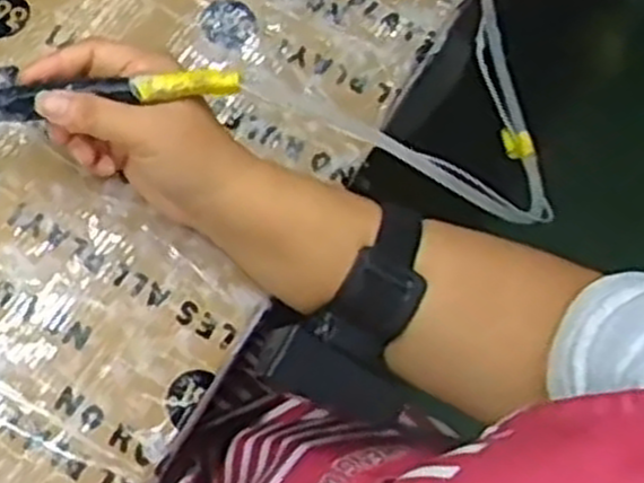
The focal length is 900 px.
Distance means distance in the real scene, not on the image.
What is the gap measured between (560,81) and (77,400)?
0.776m

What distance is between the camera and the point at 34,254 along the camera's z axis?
0.465m

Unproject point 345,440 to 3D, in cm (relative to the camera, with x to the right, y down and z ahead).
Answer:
(1.0, 10.4, 50.3)

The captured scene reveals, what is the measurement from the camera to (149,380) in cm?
46.4

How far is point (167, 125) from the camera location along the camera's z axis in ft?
1.391

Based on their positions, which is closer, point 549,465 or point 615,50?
point 549,465

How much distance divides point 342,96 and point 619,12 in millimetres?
509

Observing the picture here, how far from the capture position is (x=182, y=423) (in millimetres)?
463

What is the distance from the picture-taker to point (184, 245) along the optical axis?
487mm

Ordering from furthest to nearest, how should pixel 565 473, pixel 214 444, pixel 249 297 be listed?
pixel 214 444, pixel 249 297, pixel 565 473

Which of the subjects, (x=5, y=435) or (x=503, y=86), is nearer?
(x=5, y=435)

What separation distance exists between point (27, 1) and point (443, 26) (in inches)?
10.11

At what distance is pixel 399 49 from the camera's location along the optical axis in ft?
1.830

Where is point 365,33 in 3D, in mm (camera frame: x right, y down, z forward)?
(27, -129, 559)

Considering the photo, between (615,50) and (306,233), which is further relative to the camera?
(615,50)

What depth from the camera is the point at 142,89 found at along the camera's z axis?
0.426m

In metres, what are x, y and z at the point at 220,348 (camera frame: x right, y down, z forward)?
(-0.053, 0.055, 0.477)

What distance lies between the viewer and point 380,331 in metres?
0.468

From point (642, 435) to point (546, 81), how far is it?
82.0 cm

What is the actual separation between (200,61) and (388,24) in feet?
0.406

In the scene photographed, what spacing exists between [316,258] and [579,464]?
0.188 m

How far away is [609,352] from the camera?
1.336 ft

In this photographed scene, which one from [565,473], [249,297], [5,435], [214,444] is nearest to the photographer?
[565,473]
